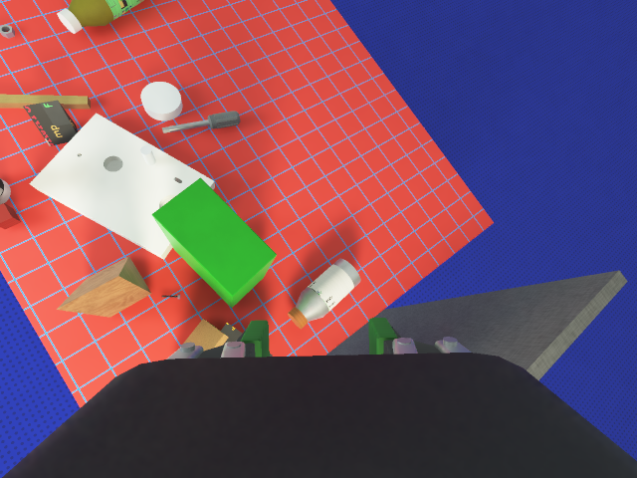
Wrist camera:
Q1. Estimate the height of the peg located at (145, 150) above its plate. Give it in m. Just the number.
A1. 0.032

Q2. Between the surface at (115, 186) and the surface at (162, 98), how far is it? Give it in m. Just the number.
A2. 0.162

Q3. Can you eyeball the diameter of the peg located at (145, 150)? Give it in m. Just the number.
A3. 0.014

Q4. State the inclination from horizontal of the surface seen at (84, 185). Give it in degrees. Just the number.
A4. 0

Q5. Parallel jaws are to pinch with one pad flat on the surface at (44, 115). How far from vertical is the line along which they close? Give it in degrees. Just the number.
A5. 65

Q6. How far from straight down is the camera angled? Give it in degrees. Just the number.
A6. 21

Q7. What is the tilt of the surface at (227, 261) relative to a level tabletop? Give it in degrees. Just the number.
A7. 0

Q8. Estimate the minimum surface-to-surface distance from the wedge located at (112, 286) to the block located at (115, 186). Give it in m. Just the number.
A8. 0.019

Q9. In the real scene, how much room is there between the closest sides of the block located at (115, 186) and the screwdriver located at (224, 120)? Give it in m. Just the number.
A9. 0.031

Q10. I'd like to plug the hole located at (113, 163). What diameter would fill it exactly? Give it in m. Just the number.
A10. 0.025

